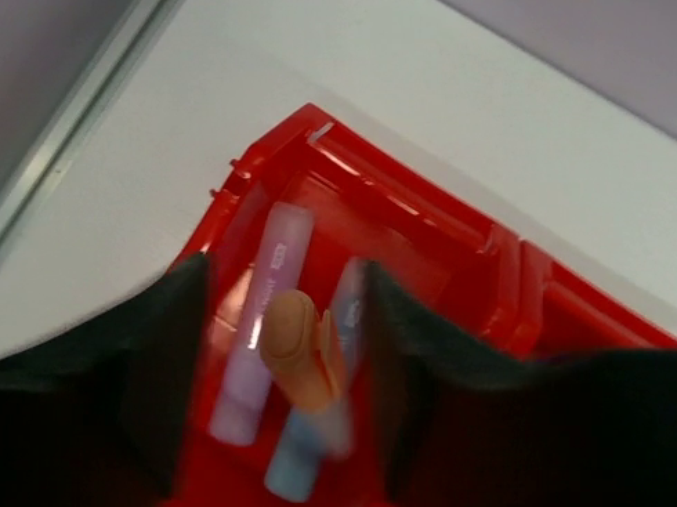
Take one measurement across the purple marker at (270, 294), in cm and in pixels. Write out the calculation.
Actual span ~ 11.6 cm
Endpoints: (229, 443), (295, 206)
Apparent span = sqrt((295 - 229)**2 + (443 - 206)**2) = 246 px
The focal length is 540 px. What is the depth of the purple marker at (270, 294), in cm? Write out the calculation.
Depth = focal length * actual span / apparent span = 540 * 11.6 / 246 = 25.5 cm
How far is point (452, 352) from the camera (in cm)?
8.2
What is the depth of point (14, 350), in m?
0.08
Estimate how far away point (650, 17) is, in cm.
23.0
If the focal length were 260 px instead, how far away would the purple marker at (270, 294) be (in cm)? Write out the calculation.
Depth = focal length * actual span / apparent span = 260 * 11.6 / 246 = 12.3 cm
